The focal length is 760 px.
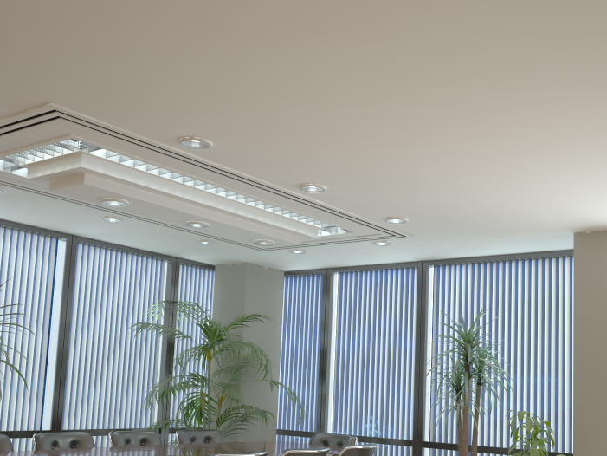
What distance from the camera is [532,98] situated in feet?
14.3

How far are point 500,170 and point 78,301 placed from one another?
5.60 m

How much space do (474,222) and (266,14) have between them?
4.36m

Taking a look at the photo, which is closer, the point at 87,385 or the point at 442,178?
the point at 442,178

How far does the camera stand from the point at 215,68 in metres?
4.20

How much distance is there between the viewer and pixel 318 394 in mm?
10306

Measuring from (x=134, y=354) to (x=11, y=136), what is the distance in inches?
191

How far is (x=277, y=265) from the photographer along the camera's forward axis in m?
10.6

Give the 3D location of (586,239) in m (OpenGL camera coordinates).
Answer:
(2.84, -0.12, -7.58)

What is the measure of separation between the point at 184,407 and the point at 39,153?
5.20 meters

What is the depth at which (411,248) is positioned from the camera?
29.2 ft

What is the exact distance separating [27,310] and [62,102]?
14.6ft

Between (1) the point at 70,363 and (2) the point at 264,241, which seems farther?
(1) the point at 70,363

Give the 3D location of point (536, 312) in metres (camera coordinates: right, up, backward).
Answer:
(2.72, -0.98, -8.78)

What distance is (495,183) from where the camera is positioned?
607cm

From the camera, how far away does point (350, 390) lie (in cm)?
1010

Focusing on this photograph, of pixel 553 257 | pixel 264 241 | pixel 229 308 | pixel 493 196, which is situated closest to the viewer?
pixel 493 196

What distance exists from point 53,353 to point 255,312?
2774mm

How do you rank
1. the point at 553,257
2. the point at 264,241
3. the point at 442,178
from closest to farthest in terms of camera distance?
the point at 442,178 → the point at 264,241 → the point at 553,257

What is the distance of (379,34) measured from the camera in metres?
3.71

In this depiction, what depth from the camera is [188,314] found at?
978 centimetres

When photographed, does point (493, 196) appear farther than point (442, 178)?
Yes

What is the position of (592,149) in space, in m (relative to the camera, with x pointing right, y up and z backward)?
(1.96, 0.53, -5.16)
